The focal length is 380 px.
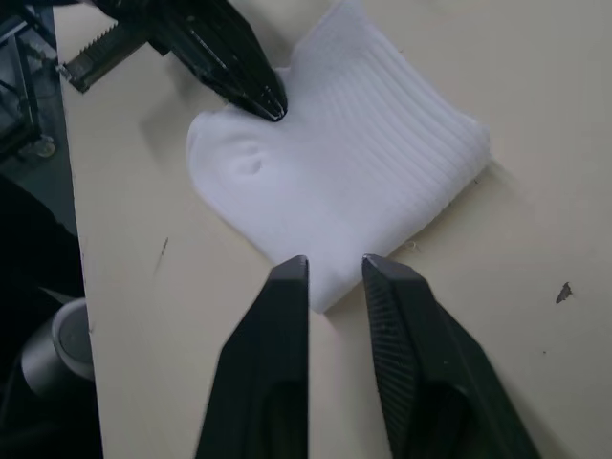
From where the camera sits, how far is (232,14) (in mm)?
162

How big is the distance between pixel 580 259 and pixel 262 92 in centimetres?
13.2

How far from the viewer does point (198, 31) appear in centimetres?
15.7

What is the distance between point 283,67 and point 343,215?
0.324 feet

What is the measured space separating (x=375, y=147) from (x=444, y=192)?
0.099 feet

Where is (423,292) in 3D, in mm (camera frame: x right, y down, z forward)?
(23, 12, 73)

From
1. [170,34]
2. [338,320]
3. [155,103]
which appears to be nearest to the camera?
[338,320]

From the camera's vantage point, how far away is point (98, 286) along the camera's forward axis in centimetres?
16.7

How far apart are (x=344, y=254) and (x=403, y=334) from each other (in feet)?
0.193

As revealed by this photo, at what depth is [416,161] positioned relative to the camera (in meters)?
0.125

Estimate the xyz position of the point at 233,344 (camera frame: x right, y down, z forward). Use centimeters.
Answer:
(-1.3, 2.1, 6.7)

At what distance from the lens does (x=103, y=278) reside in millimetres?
168

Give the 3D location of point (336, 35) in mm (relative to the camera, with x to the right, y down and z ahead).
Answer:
(14, -86, 164)

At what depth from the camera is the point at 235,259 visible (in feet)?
0.488

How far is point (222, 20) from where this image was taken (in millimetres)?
159

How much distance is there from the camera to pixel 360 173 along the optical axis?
5.31 inches

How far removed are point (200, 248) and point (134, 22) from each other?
111mm

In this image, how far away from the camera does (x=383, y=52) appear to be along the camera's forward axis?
144 mm

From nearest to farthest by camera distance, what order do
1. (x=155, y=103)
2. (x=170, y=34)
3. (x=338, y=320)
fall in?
(x=338, y=320) → (x=170, y=34) → (x=155, y=103)

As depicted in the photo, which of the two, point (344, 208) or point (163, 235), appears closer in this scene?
point (344, 208)

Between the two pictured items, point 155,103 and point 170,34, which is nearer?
point 170,34

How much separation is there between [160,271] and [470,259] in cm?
12.2

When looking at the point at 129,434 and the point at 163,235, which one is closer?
the point at 129,434
